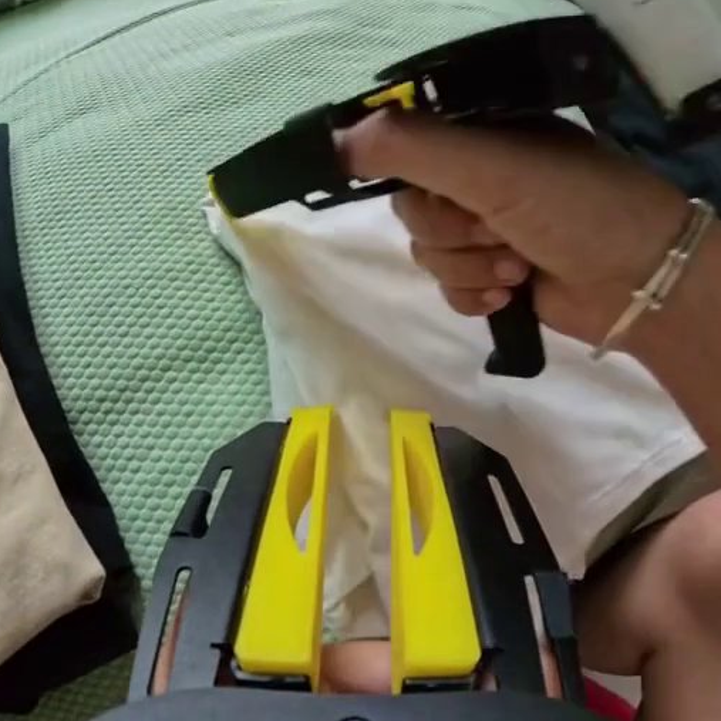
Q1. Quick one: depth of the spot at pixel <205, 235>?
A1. ~257 millimetres

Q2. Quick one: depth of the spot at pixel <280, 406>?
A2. ~218 millimetres

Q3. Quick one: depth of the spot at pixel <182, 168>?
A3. ~275 millimetres

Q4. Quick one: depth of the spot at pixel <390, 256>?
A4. ~240 millimetres

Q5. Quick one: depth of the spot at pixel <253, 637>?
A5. ~57 millimetres

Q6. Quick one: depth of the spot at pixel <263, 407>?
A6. ~220 millimetres

